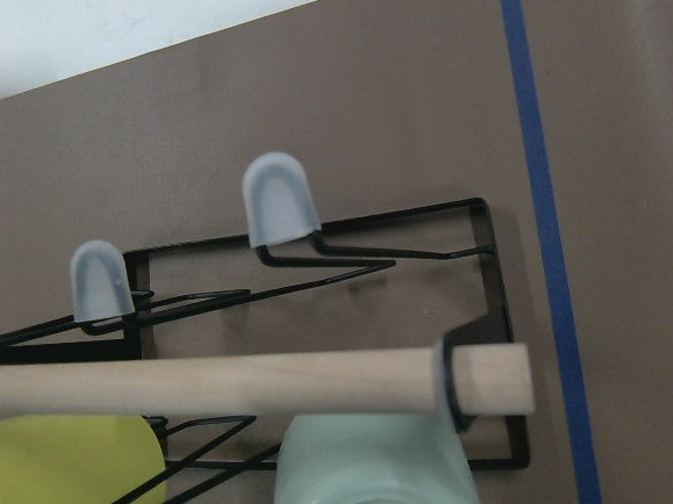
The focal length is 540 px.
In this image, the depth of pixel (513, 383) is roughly 10.9 cm.
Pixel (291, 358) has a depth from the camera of 12.5 cm.
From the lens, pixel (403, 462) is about 14.4 cm away.
